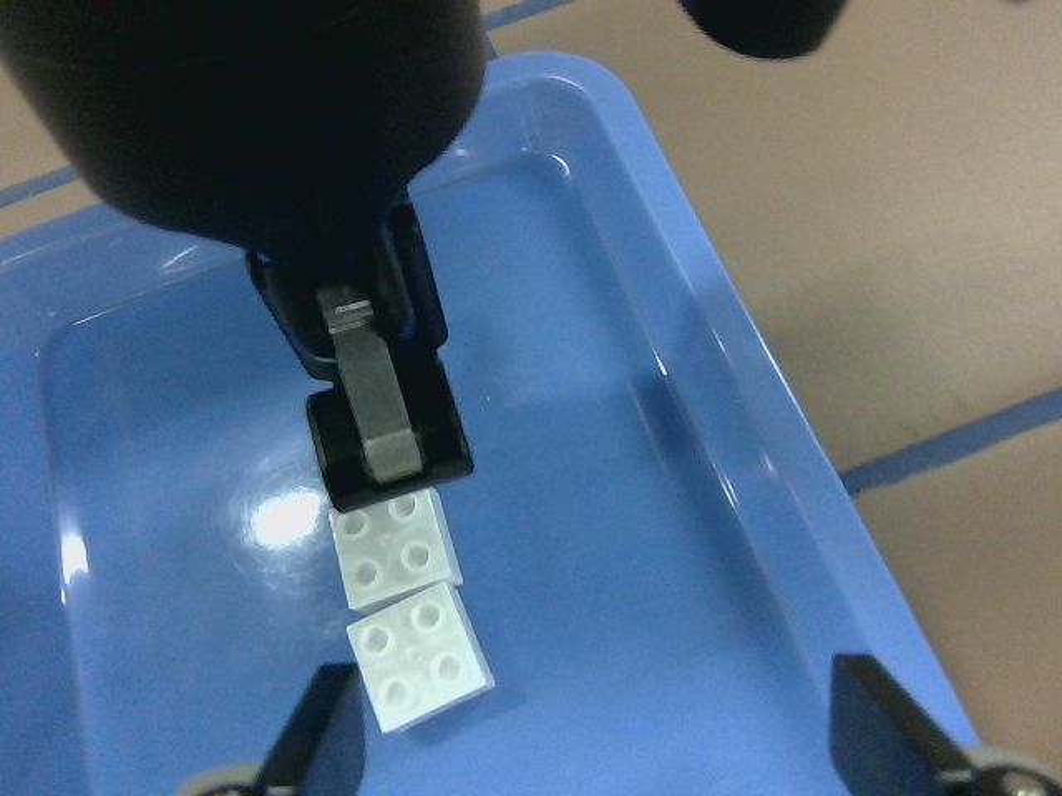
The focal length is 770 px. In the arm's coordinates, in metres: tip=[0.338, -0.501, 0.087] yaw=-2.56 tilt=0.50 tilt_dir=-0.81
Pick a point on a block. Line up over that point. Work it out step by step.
Block: pixel (418, 654)
Where the gripper would land: (602, 685)
Offset right in the picture ≈ -0.052 m
Offset up in the picture ≈ 0.009 m
Picture right, in the arm's axes = (cos(yaw), sin(yaw)) = (cos(-2.56), sin(-2.56)) = (-0.836, -0.549)
Picture up, in the arm's axes = (-sin(yaw), cos(yaw)) = (0.549, -0.836)
Move = offset right × picture right + offset up × picture up = -0.052 × (-0.836, -0.549) + 0.009 × (0.549, -0.836) = (0.048, 0.021) m
New position = tip + move = (0.338, -0.501) + (0.048, 0.021) = (0.386, -0.480) m
Length of the move = √(0.048² + 0.021²) = 0.052 m
Lined up before moving (within 0.02 m)? 0.052 ≥ 0.02, so no
